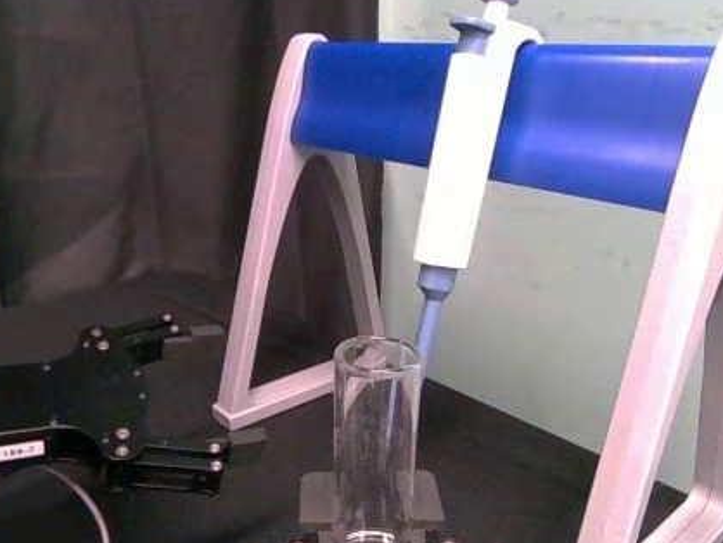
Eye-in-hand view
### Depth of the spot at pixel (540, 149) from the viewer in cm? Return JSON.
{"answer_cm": 33.2}

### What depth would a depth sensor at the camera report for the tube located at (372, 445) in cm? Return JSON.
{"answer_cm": 14.0}

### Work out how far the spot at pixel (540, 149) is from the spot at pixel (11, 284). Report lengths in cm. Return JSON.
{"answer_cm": 59.3}

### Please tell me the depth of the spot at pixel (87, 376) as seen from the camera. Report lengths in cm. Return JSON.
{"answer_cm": 32.3}

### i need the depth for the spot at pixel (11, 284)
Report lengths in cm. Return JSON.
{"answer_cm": 70.1}

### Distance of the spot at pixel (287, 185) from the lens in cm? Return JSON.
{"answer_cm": 47.4}

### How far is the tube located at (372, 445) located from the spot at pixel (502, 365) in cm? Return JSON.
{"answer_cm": 78.4}

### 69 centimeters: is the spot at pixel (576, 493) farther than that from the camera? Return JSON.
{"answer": false}

